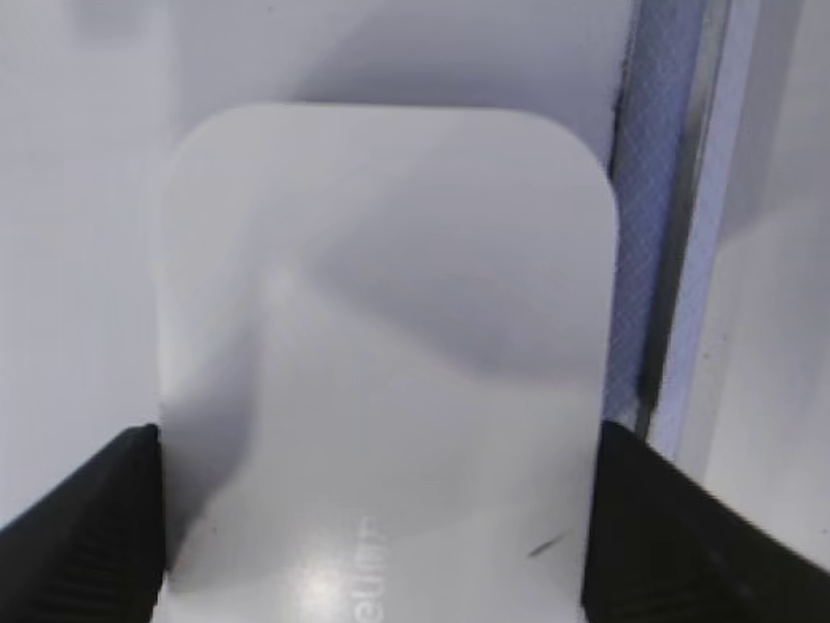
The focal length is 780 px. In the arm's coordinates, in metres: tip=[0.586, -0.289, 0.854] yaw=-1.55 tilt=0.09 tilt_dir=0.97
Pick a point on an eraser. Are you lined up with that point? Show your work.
Eraser: pixel (386, 356)
Spot straight below the gripper: (365, 472)
Error right in the image ≈ 0.003 m
Error up in the image ≈ 0.024 m
Image right, in the arm's axes = (cos(yaw), sin(yaw)) = (cos(-1.55), sin(-1.55)) = (0.021, -1.000)
Image up, in the arm's axes = (-sin(yaw), cos(yaw)) = (1.000, 0.021)
Move = error right · image right + error up · image up = 0.003 · (0.021, -1.000) + 0.024 · (1.000, 0.021) = (0.024, -0.002) m
Target = tip + move = (0.586, -0.289) + (0.024, -0.002) = (0.610, -0.291) m
Length of the move = √(0.024² + (-0.002)²) = 0.024 m
Lined up (within 0.02 m)? 0.024 ≥ 0.02, so no
